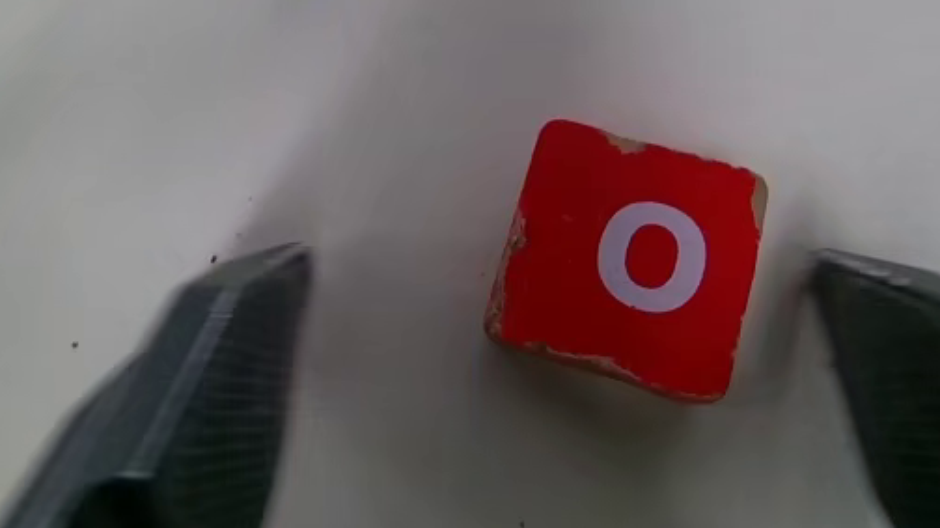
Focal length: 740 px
**How wide is the tiny red chip, so I know how far to open the claw?**
3.1 cm

